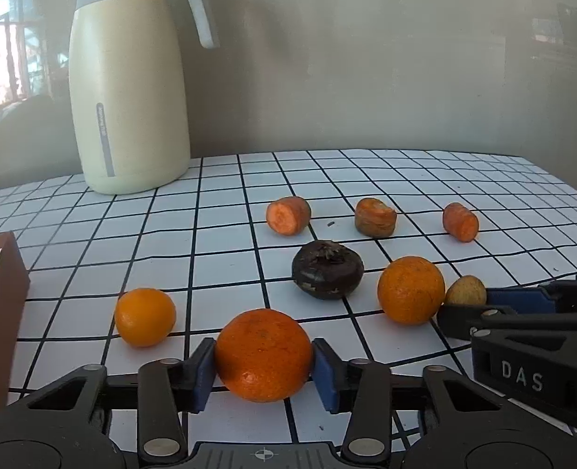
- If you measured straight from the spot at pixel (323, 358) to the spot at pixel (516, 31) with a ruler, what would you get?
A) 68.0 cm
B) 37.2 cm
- A
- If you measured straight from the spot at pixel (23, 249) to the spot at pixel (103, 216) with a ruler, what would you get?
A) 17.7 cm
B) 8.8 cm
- B
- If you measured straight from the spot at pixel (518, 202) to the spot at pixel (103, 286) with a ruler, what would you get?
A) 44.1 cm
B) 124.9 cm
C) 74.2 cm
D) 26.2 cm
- A
